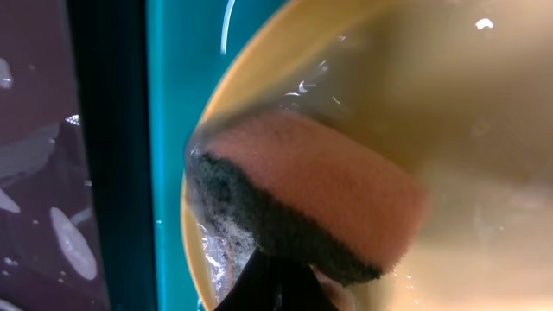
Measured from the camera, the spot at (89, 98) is 107 mm away.
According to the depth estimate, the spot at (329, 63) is 80 mm from the camera.
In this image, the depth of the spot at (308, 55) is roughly 80 mm.
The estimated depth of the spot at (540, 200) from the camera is 73 mm.
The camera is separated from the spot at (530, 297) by 87 mm.
